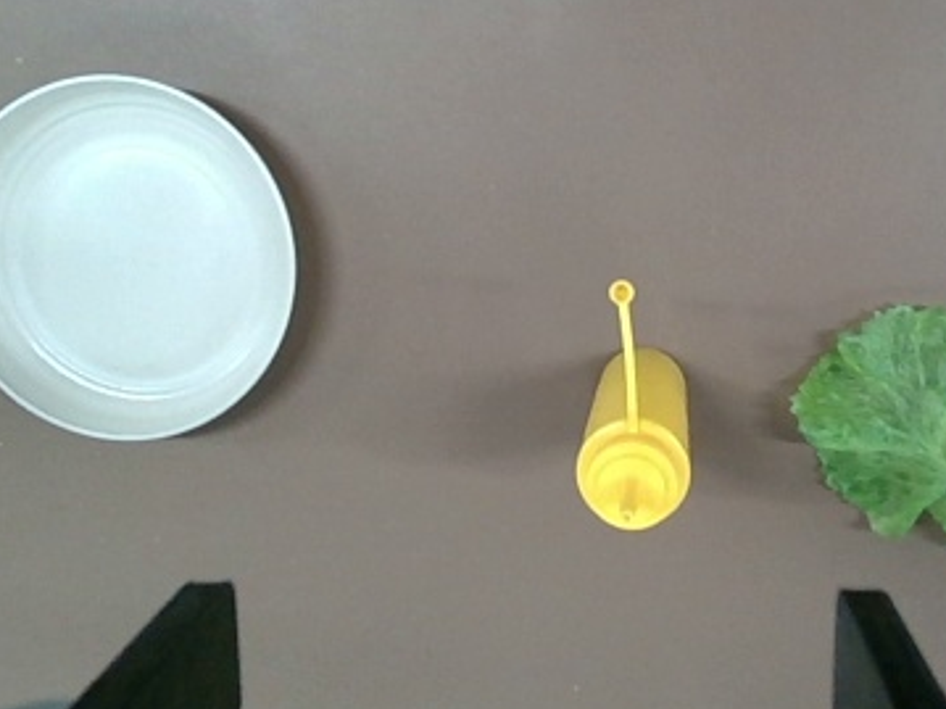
Q1. Would you say the bottle at x=628, y=436 is left or right of the gripper? Reply in plain English.
A1. Right, judging by the image.

Q2. Tell me whether the jaws would still fall short of the bottle at x=628, y=436 once pushed 61 cm along their axis. True or false?
A2. false

